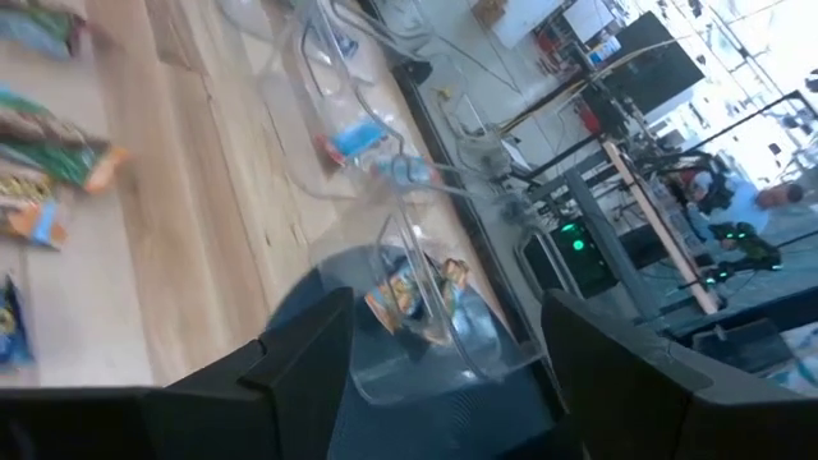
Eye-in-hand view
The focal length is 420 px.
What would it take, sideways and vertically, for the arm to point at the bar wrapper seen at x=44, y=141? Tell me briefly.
You point straight at the bar wrapper seen at x=44, y=141 after moving 205mm left and 25mm up.

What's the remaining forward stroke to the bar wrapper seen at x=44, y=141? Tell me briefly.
The approach-axis offset between the TCP and the bar wrapper seen at x=44, y=141 is 125mm.

